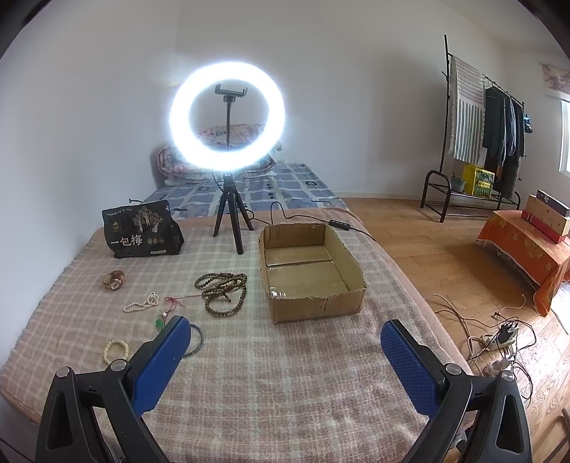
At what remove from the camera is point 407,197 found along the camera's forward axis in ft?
6.734

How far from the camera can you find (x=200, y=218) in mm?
784

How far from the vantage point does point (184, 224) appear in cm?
73.5

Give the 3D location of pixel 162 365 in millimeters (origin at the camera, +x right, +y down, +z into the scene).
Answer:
(-50, 52, 71)

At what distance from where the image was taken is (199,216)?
2.732 ft

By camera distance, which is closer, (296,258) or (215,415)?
(215,415)

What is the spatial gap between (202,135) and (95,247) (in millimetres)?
884

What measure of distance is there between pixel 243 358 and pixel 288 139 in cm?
171.3

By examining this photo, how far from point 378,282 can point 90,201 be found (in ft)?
3.270

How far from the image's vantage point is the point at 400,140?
1795 millimetres

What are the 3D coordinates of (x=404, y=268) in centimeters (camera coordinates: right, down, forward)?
(61.1, 18.1, 105.4)

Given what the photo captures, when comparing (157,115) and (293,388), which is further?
(157,115)

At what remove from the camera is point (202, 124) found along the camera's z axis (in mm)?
1566

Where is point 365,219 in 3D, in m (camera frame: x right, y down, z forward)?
(0.582, -0.092, 1.592)

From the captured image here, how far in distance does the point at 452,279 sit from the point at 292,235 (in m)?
0.961

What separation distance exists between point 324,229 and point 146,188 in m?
1.094

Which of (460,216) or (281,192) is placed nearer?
(281,192)

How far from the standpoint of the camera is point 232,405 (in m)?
0.235

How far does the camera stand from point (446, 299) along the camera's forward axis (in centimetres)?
83.1

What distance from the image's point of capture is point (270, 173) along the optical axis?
143.5 centimetres

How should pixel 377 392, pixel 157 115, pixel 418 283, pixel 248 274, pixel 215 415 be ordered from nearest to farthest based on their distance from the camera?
1. pixel 215 415
2. pixel 377 392
3. pixel 248 274
4. pixel 418 283
5. pixel 157 115

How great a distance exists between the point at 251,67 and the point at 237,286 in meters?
0.483

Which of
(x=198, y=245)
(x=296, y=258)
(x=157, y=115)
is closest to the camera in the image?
(x=296, y=258)
